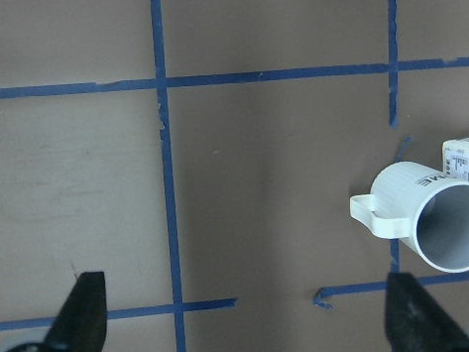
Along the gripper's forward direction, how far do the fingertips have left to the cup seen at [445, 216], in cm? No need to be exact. 30 centimeters.
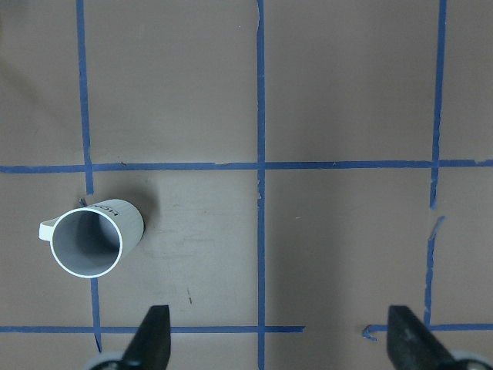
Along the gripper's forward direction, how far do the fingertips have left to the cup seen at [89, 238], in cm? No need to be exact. 33 centimeters.
